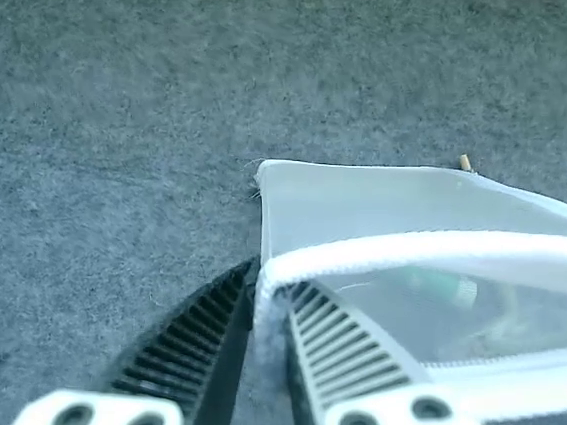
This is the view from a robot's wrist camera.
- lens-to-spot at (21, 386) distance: 28.9 cm
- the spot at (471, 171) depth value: 32.3 cm
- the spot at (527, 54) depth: 34.5 cm
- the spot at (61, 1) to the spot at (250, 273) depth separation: 21.7 cm
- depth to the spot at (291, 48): 34.1 cm
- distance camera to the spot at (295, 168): 31.8 cm
